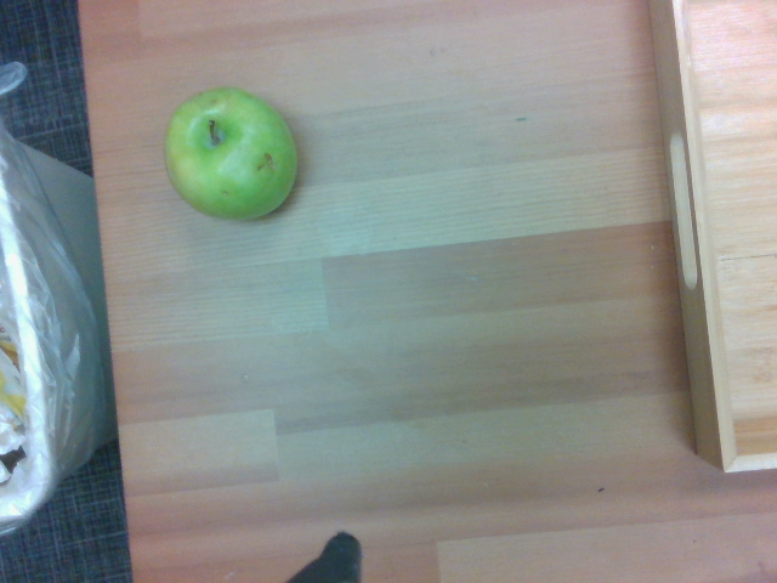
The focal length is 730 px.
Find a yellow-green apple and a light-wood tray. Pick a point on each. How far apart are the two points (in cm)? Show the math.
Yellow-green apple: at (231, 154), depth ≈ 38.7 cm
Light-wood tray: at (686, 242), depth ≈ 41.6 cm
Difference across the image ≈ 25.3 cm
Depth difference = 41.6 - 38.7 = 2.9 cm
Total distance = √(difference across the image² + depth difference²) = √(25.3² + 2.9²) = 25.5 cm
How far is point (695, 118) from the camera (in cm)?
40.1
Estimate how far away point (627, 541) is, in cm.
43.1
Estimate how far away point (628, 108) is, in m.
0.440
